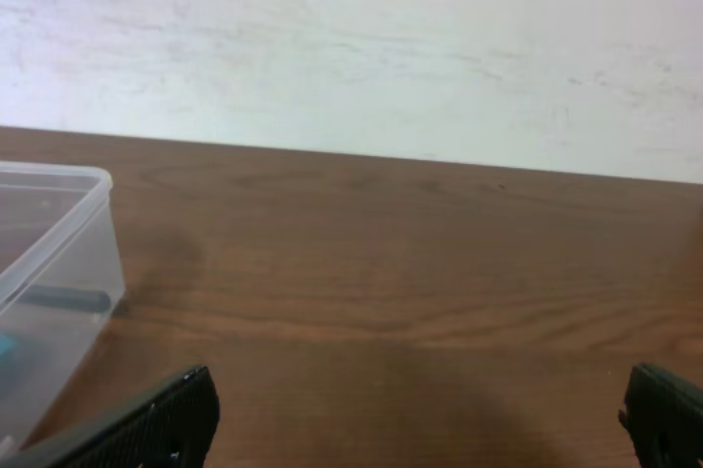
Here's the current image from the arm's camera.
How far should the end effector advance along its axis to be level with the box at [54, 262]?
About 13.6 cm.

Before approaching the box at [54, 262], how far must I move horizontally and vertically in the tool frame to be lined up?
Move 19.6 cm to the left and 3.8 cm down.

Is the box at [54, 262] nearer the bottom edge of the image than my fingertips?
No.

